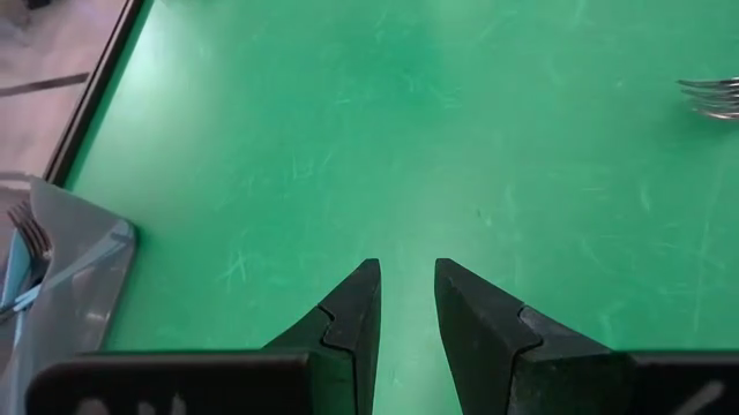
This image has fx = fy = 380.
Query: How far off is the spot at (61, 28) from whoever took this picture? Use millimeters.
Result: Around 2321 millimeters.
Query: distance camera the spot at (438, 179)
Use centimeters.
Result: Around 23.0 centimeters.
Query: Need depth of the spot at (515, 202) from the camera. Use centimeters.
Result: Around 20.9 centimeters.
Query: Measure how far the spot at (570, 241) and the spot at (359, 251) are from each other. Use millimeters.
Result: Around 118 millimeters.
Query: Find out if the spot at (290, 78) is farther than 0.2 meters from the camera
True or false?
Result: True.
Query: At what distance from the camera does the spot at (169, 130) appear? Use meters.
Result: Around 0.338 meters.
